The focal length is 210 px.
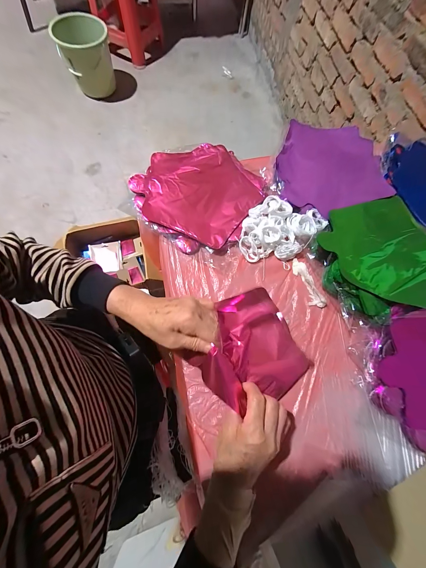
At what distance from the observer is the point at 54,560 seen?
0.459ft

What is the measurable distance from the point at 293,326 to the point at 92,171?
1.491 metres

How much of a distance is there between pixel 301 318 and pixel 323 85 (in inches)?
54.30

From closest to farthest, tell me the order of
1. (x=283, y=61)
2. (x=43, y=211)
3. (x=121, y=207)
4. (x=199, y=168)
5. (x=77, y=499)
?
(x=77, y=499) < (x=121, y=207) < (x=199, y=168) < (x=43, y=211) < (x=283, y=61)

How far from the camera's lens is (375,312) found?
36.7cm

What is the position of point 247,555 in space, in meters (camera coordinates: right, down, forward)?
(0.047, 0.368, 0.288)

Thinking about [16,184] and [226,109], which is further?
[226,109]

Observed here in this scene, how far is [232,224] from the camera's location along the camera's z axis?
0.427m

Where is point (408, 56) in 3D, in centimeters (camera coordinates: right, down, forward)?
(67.3, -78.3, 73.1)

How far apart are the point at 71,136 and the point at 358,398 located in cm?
189.5

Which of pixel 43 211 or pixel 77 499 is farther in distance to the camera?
pixel 43 211

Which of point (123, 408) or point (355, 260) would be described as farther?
point (355, 260)

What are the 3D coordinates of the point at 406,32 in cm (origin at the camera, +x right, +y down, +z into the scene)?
(66.3, -86.1, 72.7)

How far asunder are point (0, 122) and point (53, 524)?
2.046 metres

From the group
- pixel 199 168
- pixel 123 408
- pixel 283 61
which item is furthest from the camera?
pixel 283 61

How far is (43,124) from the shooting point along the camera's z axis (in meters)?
1.354

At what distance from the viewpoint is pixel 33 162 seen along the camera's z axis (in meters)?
1.267

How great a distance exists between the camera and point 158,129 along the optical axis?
1.373 metres

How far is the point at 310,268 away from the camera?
432 mm

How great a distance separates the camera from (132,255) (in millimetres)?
905

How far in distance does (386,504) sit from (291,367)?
0.222 metres

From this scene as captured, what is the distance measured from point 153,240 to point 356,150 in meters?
0.579

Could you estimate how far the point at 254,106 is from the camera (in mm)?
1597
